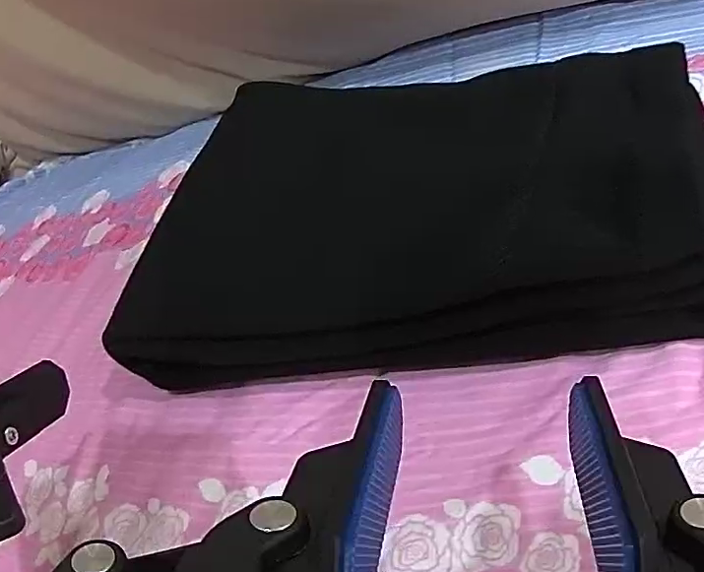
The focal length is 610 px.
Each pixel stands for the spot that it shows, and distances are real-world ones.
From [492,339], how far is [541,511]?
7.8 cm

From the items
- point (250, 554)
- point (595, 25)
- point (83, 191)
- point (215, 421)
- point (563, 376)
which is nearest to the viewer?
point (250, 554)

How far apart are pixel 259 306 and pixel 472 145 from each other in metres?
0.146

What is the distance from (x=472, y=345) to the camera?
26.3 cm

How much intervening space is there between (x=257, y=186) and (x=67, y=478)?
0.716 feet

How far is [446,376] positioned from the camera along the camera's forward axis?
281 millimetres

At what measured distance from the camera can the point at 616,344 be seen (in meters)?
0.250

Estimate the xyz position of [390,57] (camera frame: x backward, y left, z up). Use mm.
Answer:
(-492, -28, 193)

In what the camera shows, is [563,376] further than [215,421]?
No

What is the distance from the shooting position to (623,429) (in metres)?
0.226

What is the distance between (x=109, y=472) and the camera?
0.325m

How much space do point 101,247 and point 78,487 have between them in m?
0.234

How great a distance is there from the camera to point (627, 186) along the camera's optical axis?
0.264 m

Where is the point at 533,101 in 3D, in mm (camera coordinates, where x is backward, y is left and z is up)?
(-333, -103, 108)

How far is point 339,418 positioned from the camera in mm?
289

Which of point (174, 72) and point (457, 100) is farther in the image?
point (174, 72)

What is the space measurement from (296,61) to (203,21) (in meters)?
0.085

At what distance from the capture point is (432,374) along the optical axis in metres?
0.284

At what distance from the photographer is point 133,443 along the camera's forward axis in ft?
1.088

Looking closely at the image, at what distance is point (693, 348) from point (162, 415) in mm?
282

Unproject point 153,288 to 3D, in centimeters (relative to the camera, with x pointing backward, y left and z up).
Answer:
(-34.0, 11.6, -0.3)

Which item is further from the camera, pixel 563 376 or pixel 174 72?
pixel 174 72

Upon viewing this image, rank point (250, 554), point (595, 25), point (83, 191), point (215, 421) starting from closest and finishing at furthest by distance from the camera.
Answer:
1. point (250, 554)
2. point (215, 421)
3. point (595, 25)
4. point (83, 191)
